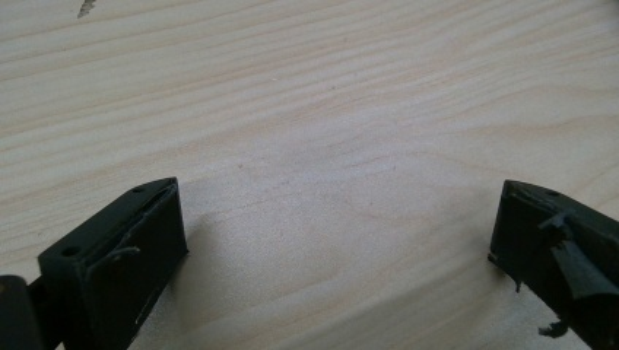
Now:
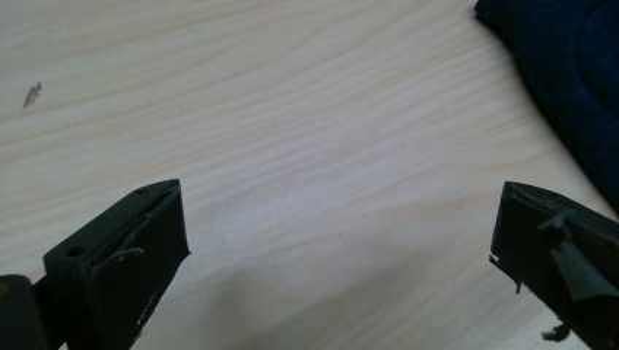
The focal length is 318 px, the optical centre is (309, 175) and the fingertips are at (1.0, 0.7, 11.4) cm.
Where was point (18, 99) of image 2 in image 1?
[72, 10]
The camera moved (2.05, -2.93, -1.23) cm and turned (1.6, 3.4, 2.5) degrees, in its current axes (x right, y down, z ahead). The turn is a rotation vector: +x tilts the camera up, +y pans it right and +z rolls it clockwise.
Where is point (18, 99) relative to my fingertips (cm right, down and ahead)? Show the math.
Same point in image 1: (72, 10)
Lens distortion: small
With the camera's turn undone = (72, 10) rotated by (-1.6, -3.4, -2.5) degrees = (38, 25)
Parallax in y = 25 - 99 = -74 px
Pixels from centre = 25 - 175 = -150 px
Depth = (focal length × move down - pixels from centre × move ahead) / parallax = (318 × (-2.93) - (-150) × (-1.23)) / (-74) = (-931.74 - 184.5) / (-74) = -1116.24 / (-74) = 15.1 cm
Right of the camera ≈ -14.0 cm
Down from the camera ≈ -3.6 cm
From the fingertips = (right, down, depth) - fingertips = (-14.0, -3.6, 15.1) - (1.0, 0.7, 11.4) = (-15.0, -4.3, 3.7) cm
If I closed now, would that point be between the fingertips? no
